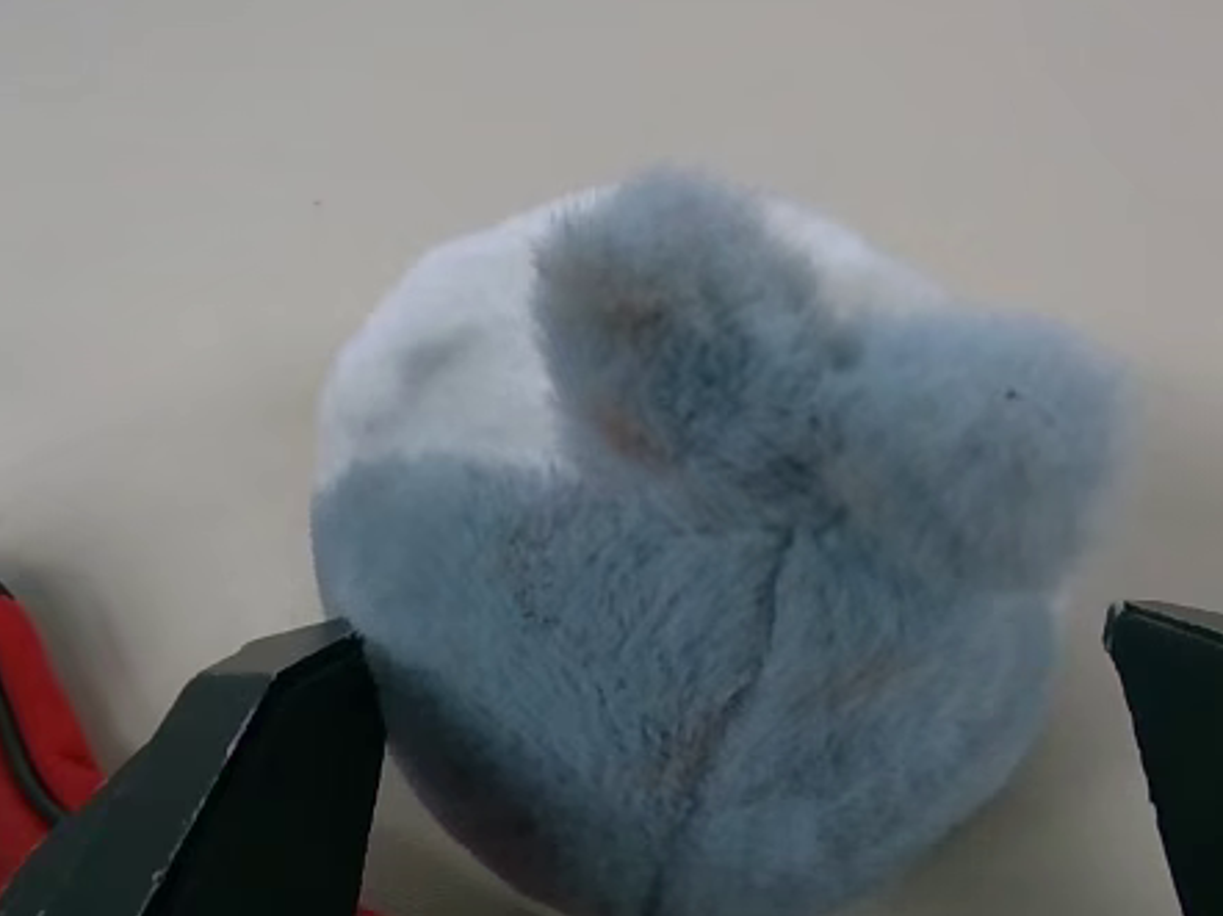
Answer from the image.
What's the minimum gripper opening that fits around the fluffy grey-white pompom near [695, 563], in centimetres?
7.0 centimetres
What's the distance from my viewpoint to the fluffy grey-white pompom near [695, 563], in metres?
0.078 metres
